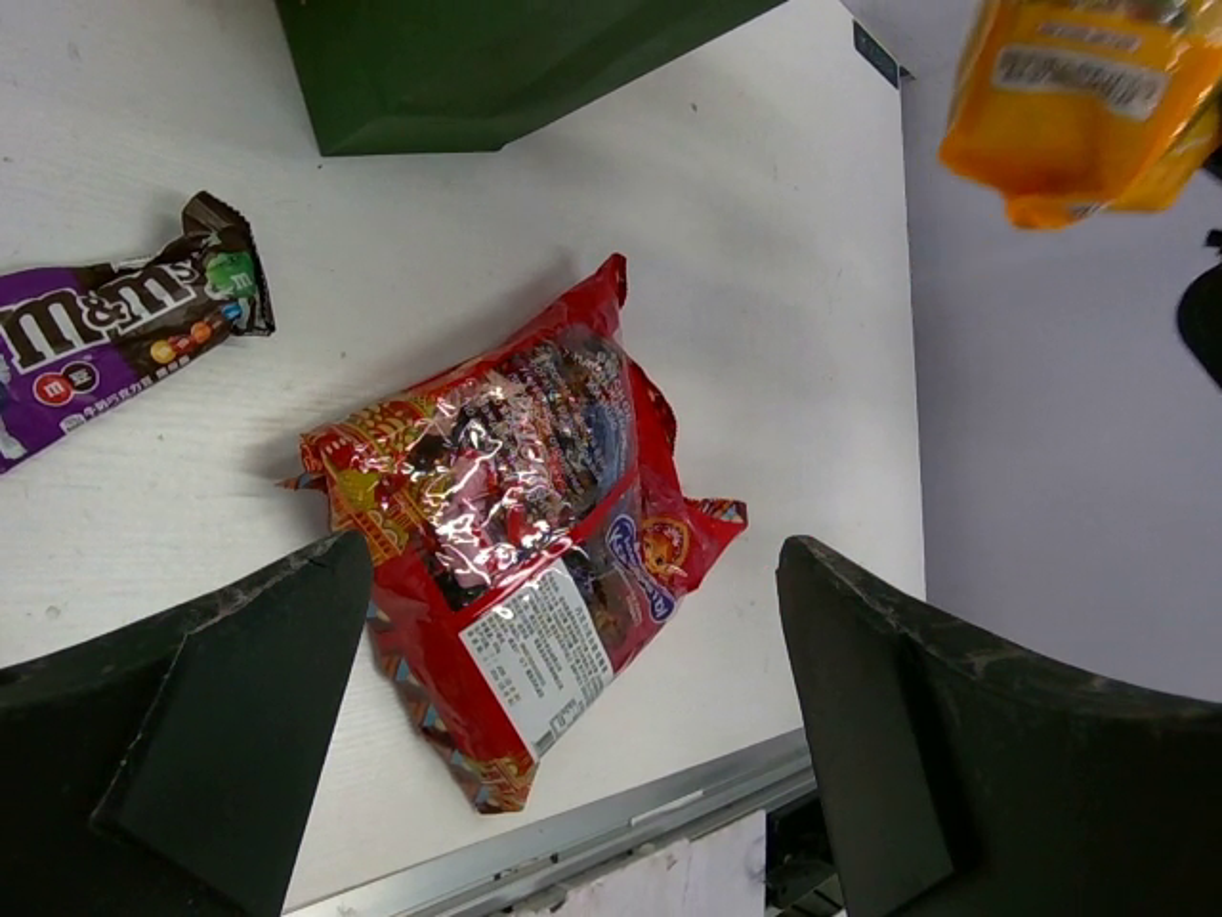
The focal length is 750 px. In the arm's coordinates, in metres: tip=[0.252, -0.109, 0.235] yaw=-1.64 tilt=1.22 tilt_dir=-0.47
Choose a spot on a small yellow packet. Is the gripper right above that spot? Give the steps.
Small yellow packet: pixel (1083, 109)
Spot straight below the gripper: (192, 567)
Gap right in the picture ~ 0.160 m
Gap up in the picture ~ 0.143 m
Picture right, in the arm's axes = (cos(yaw), sin(yaw)) = (cos(-1.64), sin(-1.64)) = (-0.069, -0.998)
Picture up, in the arm's axes = (-sin(yaw), cos(yaw)) = (0.998, -0.069)
Move = gap right * picture right + gap up * picture up = 0.160 * (-0.069, -0.998) + 0.143 * (0.998, -0.069) = (0.132, -0.170) m
Goal = tip + move = (0.252, -0.109) + (0.132, -0.170) = (0.384, -0.279) m
Length of the move = sqrt(0.132**2 + (-0.170)**2) = 0.215 m
Lined up (within 0.02 m)? 0.215 >= 0.02, so no
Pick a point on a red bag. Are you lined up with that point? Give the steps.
Red bag: pixel (510, 491)
Spot straight below the gripper: (192, 567)
Gap right in the picture ~ 0.116 m
Gap up in the picture ~ 0.036 m
Picture right, in the arm's axes = (cos(yaw), sin(yaw)) = (cos(-1.64), sin(-1.64)) = (-0.069, -0.998)
Picture up, in the arm's axes = (-sin(yaw), cos(yaw)) = (0.998, -0.069)
Move = gap right * picture right + gap up * picture up = 0.116 * (-0.069, -0.998) + 0.036 * (0.998, -0.069) = (0.028, -0.118) m
Goal = tip + move = (0.252, -0.109) + (0.028, -0.118) = (0.280, -0.227) m
Length of the move = sqrt(0.028**2 + (-0.118)**2) = 0.121 m
Lined up (within 0.02 m)? 0.121 >= 0.02, so no
